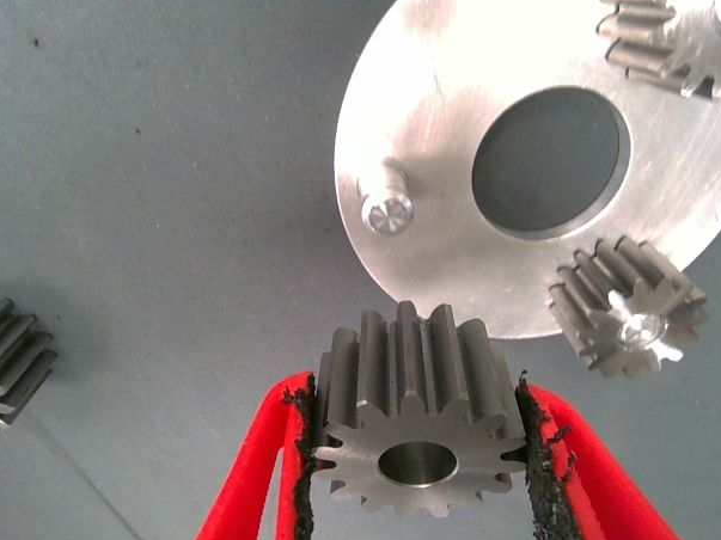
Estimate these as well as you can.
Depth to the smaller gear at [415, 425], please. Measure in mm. 80 mm
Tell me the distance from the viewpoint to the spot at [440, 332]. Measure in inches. 3.5 in
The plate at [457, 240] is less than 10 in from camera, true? yes
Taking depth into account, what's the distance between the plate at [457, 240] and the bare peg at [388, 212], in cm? 4.4 cm
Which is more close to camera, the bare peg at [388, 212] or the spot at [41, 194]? the bare peg at [388, 212]
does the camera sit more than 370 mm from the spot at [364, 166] no
